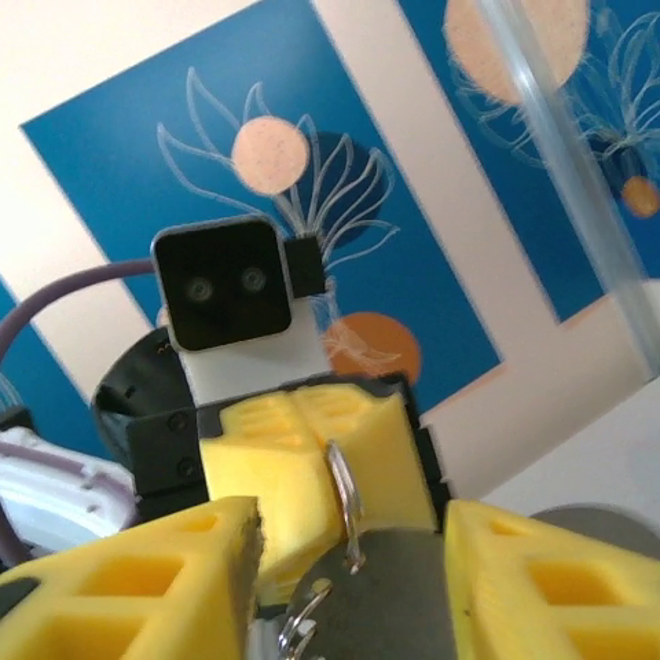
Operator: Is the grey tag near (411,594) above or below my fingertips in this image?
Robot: Below
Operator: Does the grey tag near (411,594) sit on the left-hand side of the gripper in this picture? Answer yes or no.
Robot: No
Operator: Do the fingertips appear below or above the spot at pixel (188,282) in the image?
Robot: Below
